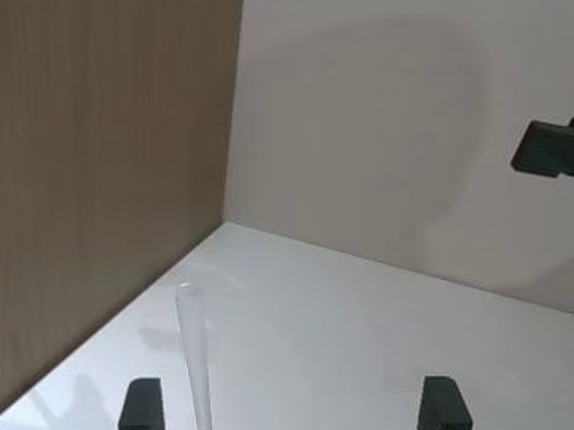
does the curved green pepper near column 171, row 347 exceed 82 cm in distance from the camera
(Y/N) I don't see the curved green pepper anywhere in the frame.
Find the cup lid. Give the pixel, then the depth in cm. I can't tell, because I don't see any cup lid.
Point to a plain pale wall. column 479, row 75
